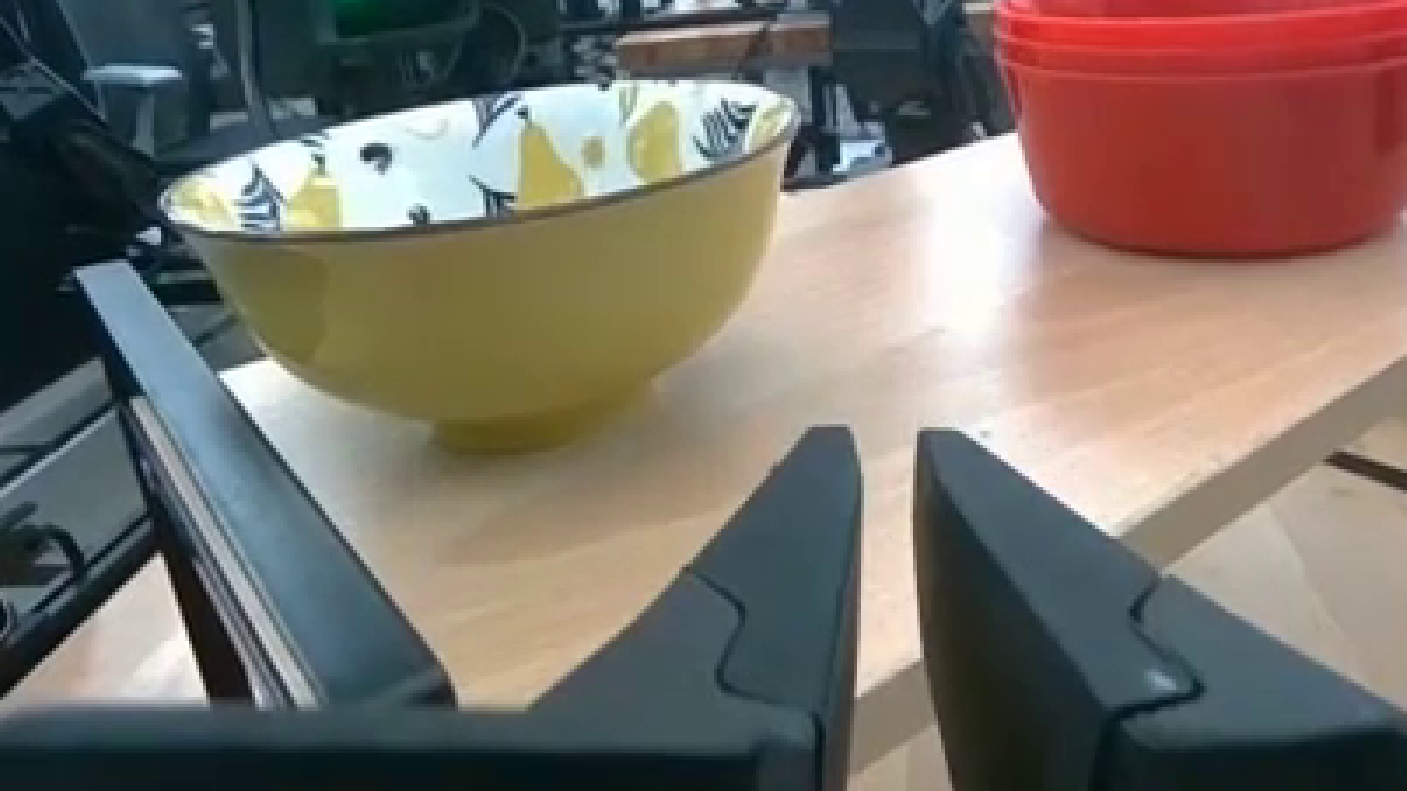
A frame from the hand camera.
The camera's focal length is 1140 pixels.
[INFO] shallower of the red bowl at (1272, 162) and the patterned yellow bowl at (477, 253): The patterned yellow bowl
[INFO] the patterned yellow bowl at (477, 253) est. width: 9 cm
